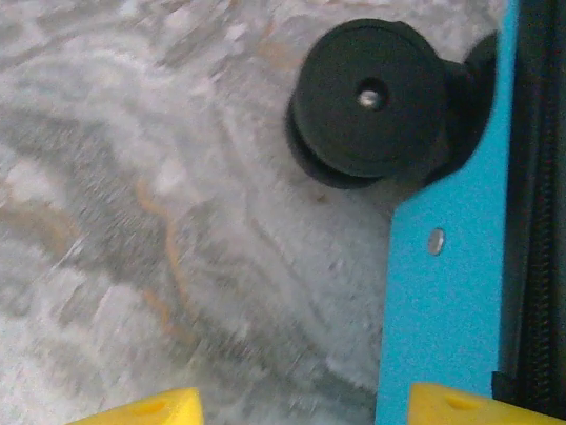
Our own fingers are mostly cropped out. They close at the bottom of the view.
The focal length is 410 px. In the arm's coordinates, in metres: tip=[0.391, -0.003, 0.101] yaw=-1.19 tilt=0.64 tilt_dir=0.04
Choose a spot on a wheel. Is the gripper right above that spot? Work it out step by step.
Wheel: pixel (370, 99)
Where the gripper would land: (254, 365)
Error right in the image ≈ 0.039 m
Error up in the image ≈ 0.102 m
Image right, in the arm's axes = (cos(yaw), sin(yaw)) = (cos(-1.19), sin(-1.19)) = (0.372, -0.928)
Image up, in the arm's axes = (-sin(yaw), cos(yaw)) = (0.928, 0.372)
Move = error right × image right + error up × image up = 0.039 × (0.372, -0.928) + 0.102 × (0.928, 0.372) = (0.109, 0.002) m
Goal = tip + move = (0.391, -0.003) + (0.109, 0.002) = (0.500, -0.001) m
Distance to move = √(0.109² + 0.002²) = 0.109 m
Lined up (within 0.02 m)? 0.109 ≥ 0.02, so no
